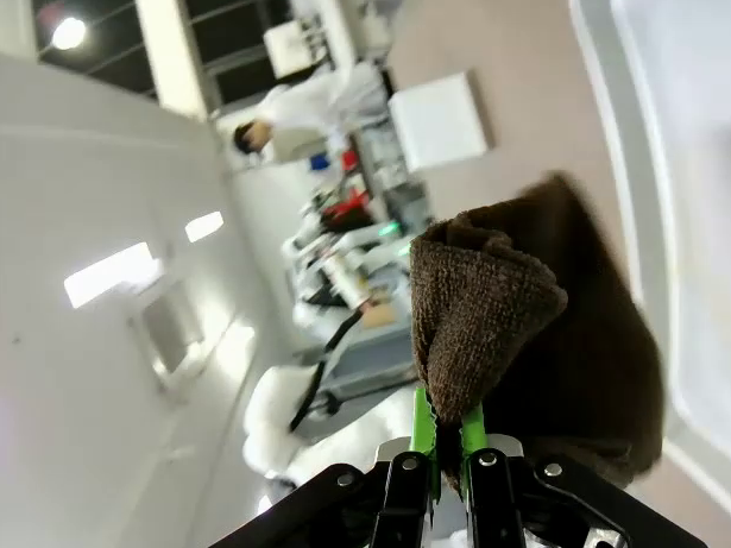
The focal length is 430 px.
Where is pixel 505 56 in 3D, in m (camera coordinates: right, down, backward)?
(0.141, -0.220, -0.386)

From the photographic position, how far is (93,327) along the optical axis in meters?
2.069

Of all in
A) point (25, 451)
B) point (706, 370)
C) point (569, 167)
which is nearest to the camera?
point (706, 370)

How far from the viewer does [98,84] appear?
8.973ft

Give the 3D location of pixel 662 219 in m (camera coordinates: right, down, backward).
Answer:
(0.197, -0.038, -0.240)

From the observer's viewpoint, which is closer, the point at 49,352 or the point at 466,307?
the point at 466,307

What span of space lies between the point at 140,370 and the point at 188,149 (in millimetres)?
3027

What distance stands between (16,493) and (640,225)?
1963mm

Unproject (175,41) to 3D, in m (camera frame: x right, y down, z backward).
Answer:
(-2.481, -3.081, -4.761)

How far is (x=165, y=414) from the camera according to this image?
8.105 ft

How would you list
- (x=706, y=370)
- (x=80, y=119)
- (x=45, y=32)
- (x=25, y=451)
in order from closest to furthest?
1. (x=706, y=370)
2. (x=25, y=451)
3. (x=80, y=119)
4. (x=45, y=32)

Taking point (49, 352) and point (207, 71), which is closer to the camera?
point (49, 352)

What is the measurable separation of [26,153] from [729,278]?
2.678m

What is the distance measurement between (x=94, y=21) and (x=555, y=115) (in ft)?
20.690

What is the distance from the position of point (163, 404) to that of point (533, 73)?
277.9 cm

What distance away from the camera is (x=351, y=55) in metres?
1.504

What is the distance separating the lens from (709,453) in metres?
0.218

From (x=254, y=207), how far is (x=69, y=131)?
3.520 m

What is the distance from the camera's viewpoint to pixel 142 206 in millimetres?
3091

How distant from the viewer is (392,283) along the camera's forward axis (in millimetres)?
3120

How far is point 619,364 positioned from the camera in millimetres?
131

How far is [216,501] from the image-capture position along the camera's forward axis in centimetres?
258.4
